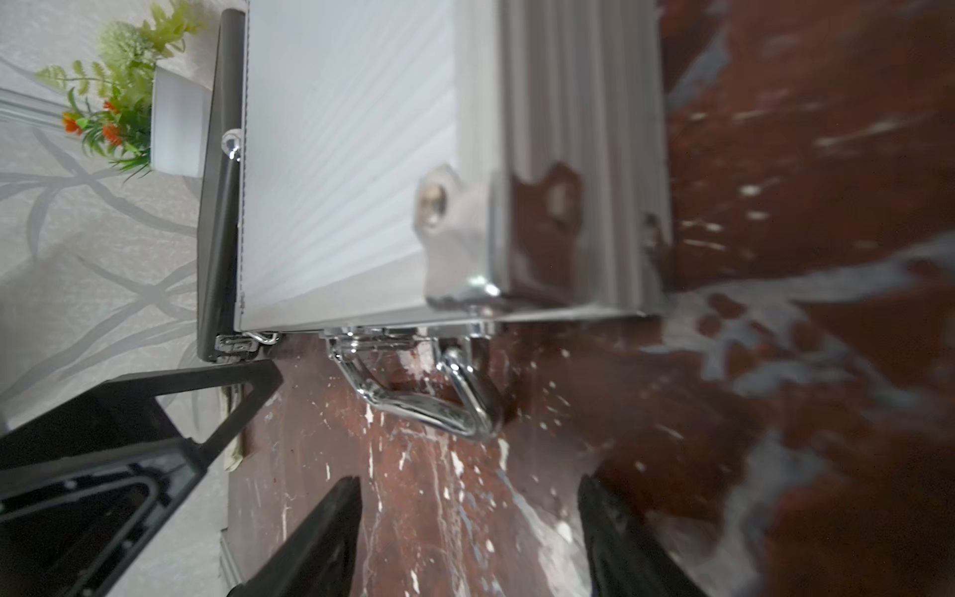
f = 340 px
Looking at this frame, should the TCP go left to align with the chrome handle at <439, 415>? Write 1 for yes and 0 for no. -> 1
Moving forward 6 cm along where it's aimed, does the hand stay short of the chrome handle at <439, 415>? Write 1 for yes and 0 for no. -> 0
